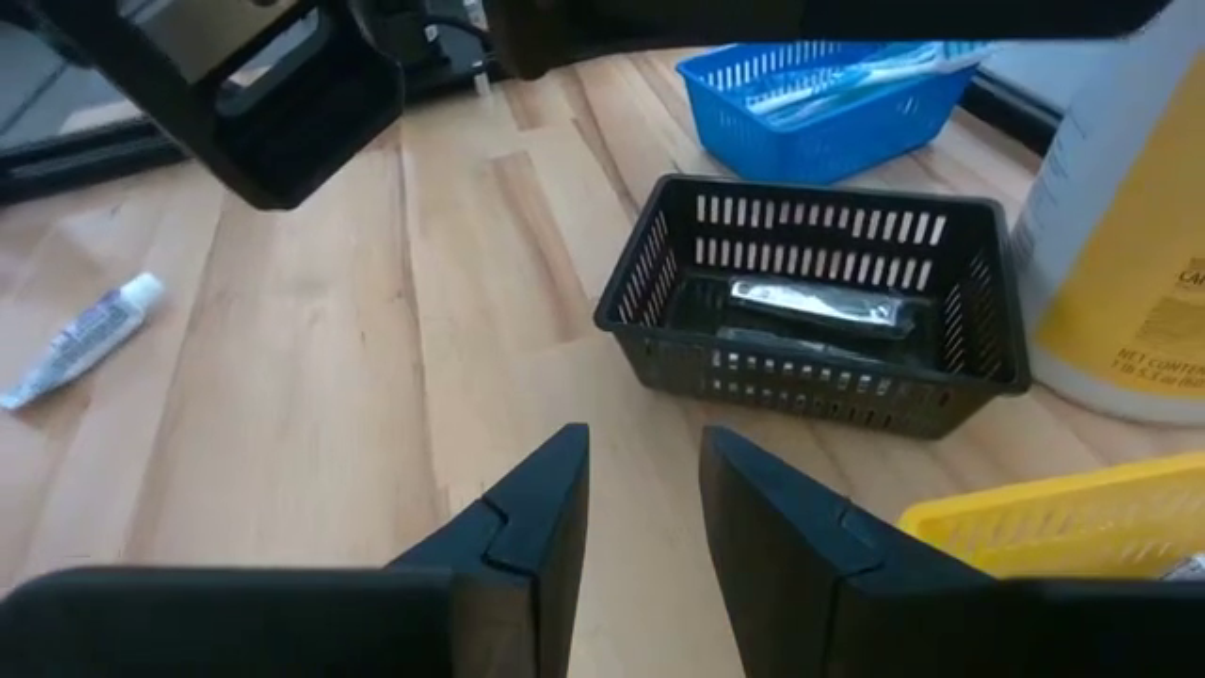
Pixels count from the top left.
> If the black bin at [917, 245] were dragged vertically to the bottom of the photo, would the bottom-right quarter contain it?
yes
> To slide the yellow bin at [1102, 524] away from the centre of the photo, which side of it should I push, right or left?
left
> Which image half, right or left, should the arm drop a lid in so it shares a side with the part of the yellow bin at [1102, 524]?
right
